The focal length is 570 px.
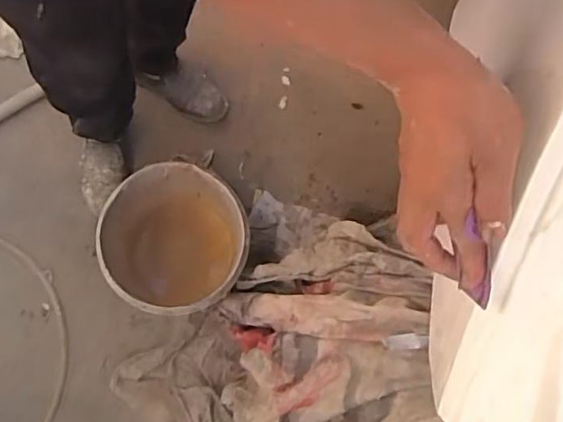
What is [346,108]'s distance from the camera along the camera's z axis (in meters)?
1.34

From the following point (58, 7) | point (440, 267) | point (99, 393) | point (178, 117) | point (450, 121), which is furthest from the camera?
point (178, 117)

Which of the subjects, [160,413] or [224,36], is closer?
[160,413]

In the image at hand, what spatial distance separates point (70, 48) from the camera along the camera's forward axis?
0.68m

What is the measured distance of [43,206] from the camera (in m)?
1.19

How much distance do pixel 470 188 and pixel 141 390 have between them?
93.6 centimetres

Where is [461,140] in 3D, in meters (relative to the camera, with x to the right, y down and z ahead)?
(0.118, -0.048, 0.397)

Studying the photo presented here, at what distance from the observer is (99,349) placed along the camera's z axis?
115.9cm

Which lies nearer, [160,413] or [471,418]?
[471,418]

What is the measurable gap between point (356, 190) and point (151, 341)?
1.856 ft

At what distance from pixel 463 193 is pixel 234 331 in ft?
2.60

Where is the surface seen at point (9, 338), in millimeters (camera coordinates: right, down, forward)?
(-572, 269, 1132)

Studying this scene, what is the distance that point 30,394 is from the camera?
112.0cm

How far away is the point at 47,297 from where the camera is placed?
1.16 meters

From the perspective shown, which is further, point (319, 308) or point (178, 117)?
point (178, 117)

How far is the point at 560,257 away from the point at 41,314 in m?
1.03

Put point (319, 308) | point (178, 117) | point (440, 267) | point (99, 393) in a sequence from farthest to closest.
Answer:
1. point (178, 117)
2. point (99, 393)
3. point (319, 308)
4. point (440, 267)

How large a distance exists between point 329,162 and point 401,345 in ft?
2.21

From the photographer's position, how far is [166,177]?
106.4 centimetres

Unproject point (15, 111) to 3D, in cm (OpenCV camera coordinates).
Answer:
(-59.2, -22.2, 119.6)

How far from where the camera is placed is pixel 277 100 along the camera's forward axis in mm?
1326

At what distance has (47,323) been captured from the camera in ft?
3.79

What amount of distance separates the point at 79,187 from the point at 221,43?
45.6 cm
